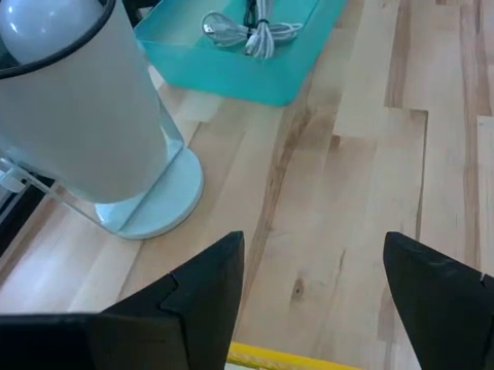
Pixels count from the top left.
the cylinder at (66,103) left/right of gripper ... Left.
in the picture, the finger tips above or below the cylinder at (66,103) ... Below.
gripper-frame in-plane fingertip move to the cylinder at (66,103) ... 120 mm left, 39 mm up.
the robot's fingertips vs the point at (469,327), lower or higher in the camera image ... Higher.
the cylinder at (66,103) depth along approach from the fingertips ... 73 mm.
